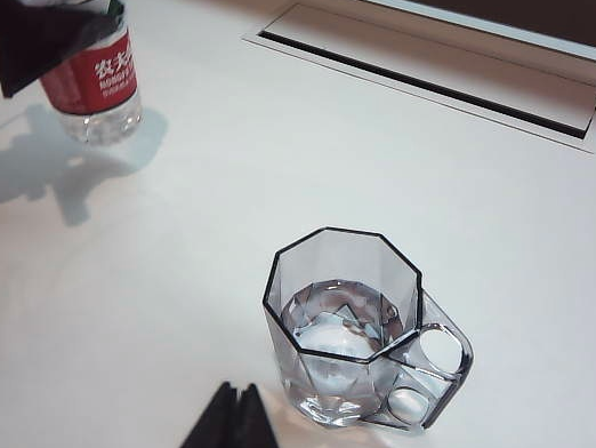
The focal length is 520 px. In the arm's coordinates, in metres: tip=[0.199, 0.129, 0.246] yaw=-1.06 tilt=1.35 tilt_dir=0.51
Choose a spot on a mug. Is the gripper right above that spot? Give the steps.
Mug: at (386, 351)
Going straight down, the gripper lands: below the picture
Error right in the picture ≈ 0.053 m
Error up in the picture ≈ 0.082 m
Picture right, in the arm's axes = (cos(yaw), sin(yaw)) = (cos(-1.06), sin(-1.06)) = (0.489, -0.872)
Picture up, in the arm's axes = (-sin(yaw), cos(yaw)) = (0.872, 0.489)
Move = error right * picture right + error up * picture up = 0.053 * (0.489, -0.872) + 0.082 * (0.872, 0.489) = (0.097, -0.006) m
New position = tip + move = (0.199, 0.129) + (0.097, -0.006) = (0.296, 0.123) m
Length of the move = sqrt(0.097^2 + (-0.006)^2) = 0.097 m
Lined up (within 0.02 m)? 0.097 >= 0.02, so no
